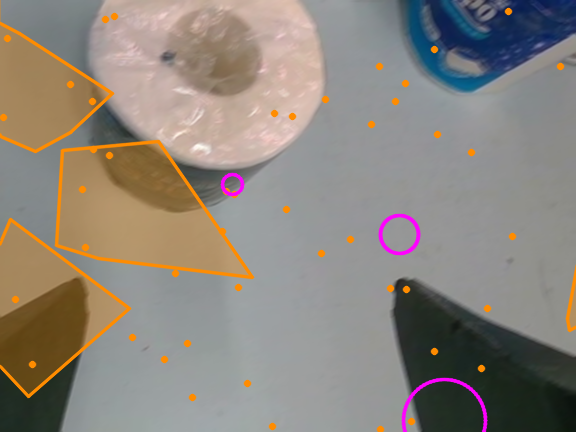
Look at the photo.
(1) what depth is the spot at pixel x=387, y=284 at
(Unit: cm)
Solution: I'd say 34.3 centimetres.
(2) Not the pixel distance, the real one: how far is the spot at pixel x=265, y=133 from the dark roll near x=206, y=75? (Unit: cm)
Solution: 3.4 centimetres
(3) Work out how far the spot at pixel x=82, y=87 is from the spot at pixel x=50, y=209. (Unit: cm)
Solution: I'd say 7.3 centimetres.
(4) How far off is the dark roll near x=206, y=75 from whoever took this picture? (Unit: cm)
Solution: Roughly 21.5 centimetres.
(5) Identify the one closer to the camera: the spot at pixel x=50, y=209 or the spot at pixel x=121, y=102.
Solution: the spot at pixel x=121, y=102
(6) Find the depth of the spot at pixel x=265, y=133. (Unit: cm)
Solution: The camera is 22.1 centimetres from the spot at pixel x=265, y=133.
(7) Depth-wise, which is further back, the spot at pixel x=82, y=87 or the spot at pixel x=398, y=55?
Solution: The spot at pixel x=398, y=55 is deeper.
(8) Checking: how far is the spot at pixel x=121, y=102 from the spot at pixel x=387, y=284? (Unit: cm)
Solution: I get 20.9 centimetres.
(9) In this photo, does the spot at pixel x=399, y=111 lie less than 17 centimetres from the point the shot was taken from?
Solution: no
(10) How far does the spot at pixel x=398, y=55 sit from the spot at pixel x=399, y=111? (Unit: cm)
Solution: Approximately 4.2 centimetres.
